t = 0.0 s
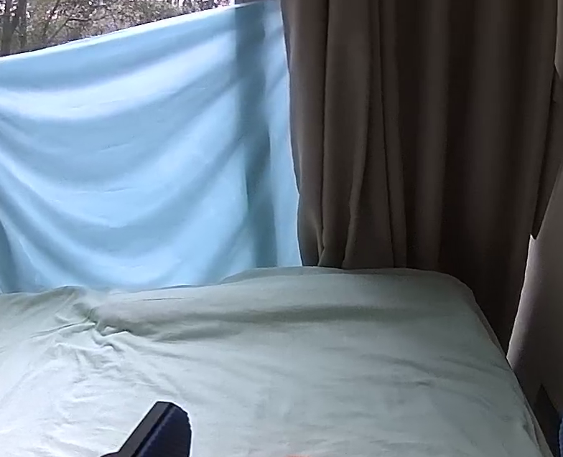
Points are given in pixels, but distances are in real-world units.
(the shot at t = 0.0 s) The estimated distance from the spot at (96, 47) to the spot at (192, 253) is 63.6 centimeters.
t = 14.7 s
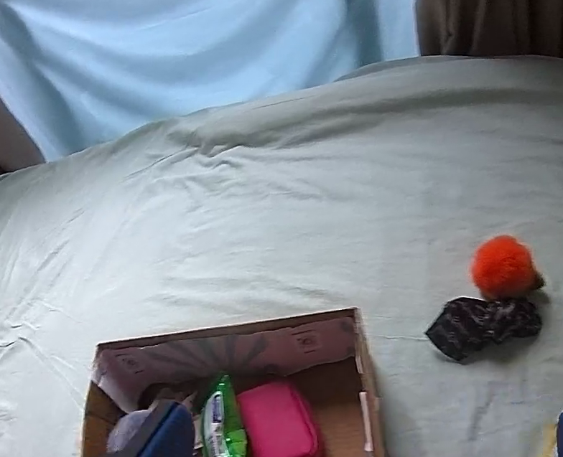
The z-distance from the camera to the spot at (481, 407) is 39.9 centimeters.
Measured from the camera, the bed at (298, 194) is 69.3 centimeters away.
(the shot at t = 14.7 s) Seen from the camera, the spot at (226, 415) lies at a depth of 43.5 centimeters.
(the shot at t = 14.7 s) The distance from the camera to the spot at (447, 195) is 59.9 centimeters.
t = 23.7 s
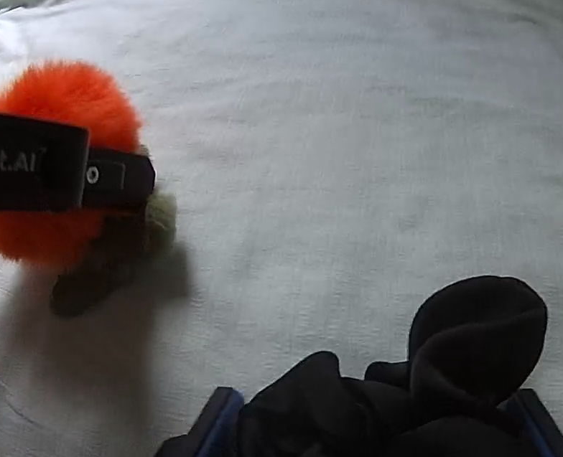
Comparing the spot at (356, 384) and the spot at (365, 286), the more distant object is the spot at (365, 286).
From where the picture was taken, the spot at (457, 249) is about 14.4 centimeters away.
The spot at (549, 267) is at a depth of 13.3 centimeters.
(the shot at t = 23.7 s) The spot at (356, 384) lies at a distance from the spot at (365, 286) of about 4.9 centimeters.
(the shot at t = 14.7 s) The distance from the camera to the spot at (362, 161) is 69.7 centimeters.
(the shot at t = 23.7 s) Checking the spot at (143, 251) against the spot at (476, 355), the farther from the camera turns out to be the spot at (143, 251).
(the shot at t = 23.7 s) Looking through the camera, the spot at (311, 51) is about 24.4 centimeters away.
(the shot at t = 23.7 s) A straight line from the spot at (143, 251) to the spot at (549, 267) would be 14.4 centimeters long.
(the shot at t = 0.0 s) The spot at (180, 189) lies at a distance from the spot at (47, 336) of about 50.8 centimeters.
